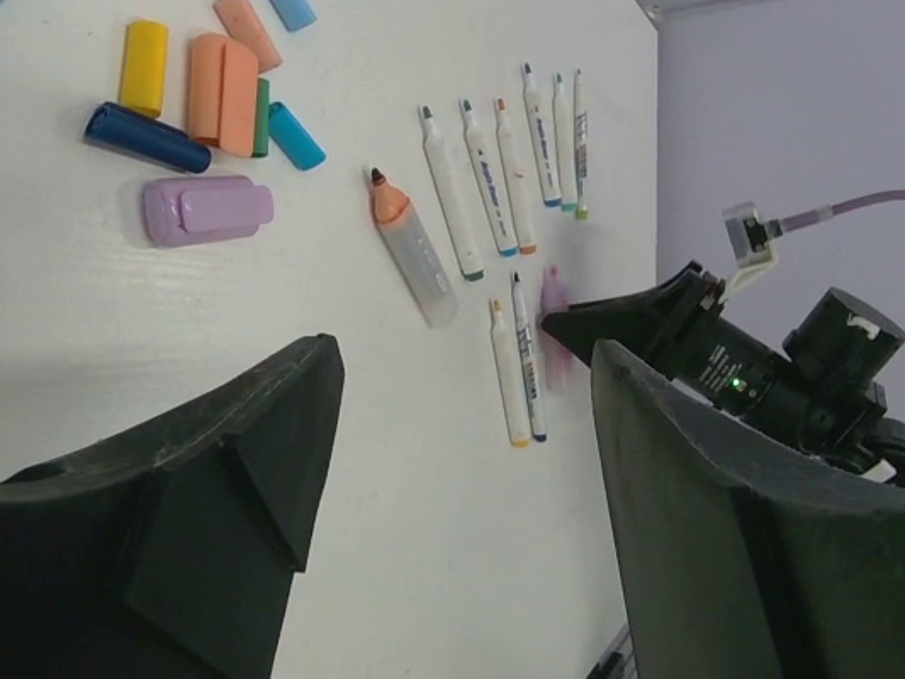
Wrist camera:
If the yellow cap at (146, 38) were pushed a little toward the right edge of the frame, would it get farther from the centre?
no
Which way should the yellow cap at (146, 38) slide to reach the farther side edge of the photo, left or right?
right
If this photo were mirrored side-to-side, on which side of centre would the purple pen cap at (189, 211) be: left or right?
right
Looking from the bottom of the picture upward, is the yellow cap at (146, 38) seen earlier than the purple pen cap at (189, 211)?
no
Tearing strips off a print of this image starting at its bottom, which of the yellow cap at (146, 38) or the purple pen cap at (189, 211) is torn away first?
the purple pen cap
